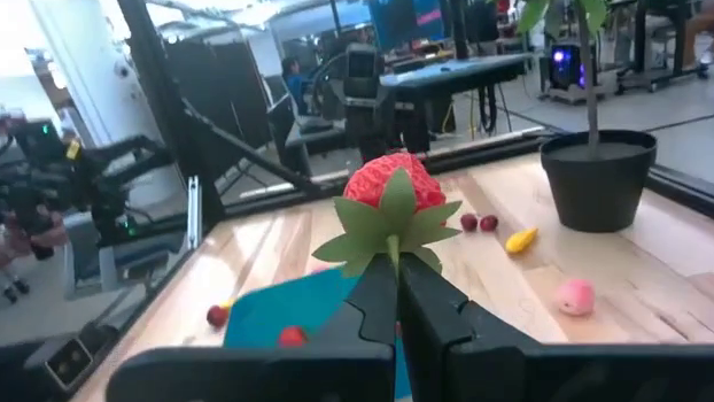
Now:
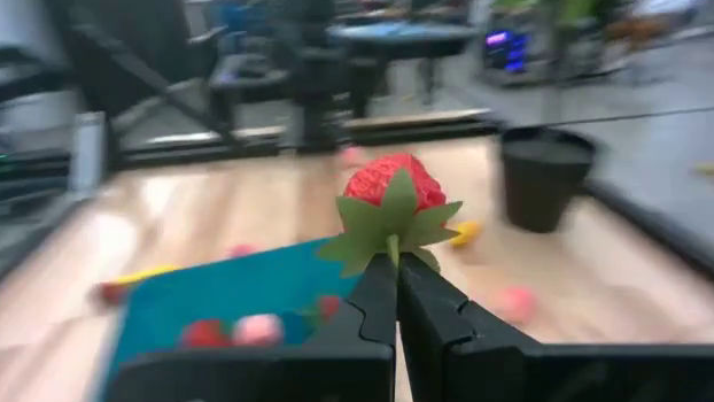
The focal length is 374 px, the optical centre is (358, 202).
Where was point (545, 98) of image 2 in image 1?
[619, 107]
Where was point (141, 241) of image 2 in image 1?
[238, 275]
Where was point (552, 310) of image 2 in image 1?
[619, 302]
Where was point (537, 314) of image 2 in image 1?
[600, 307]
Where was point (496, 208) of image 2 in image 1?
[556, 214]
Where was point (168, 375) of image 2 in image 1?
on the gripper
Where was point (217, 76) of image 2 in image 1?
[291, 134]
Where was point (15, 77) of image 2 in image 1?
[140, 159]
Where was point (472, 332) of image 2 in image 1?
on the gripper
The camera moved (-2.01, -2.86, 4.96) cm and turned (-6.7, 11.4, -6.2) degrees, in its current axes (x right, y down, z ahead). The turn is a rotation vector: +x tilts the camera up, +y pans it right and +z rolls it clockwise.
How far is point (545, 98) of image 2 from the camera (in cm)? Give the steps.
In image 1: (619, 107)
Lens distortion: small
Without the rotation = (619, 107) rotated by (6.7, -11.4, 6.2) degrees = (537, 95)
Parallax in x = 537 - 545 = -8 px, too small to triangulate
Depth ~ 394.0 cm
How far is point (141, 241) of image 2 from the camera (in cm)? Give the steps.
In image 1: (238, 275)
Lens distortion: small
Without the rotation = (238, 275) rotated by (6.7, -11.4, 6.2) degrees = (146, 216)
Parallax in y = 216 - 241 = -25 px
Pixels from centre = 216 - 202 = 14 px
Depth = (focal length * move down - pixels from centre * move ahead) / parallax = (374 * (-2.86) - 14 * 4.96) / (-25) = (-1069.64 - 69.44) / (-25) = -1139.08 / (-25) = 45.6 cm
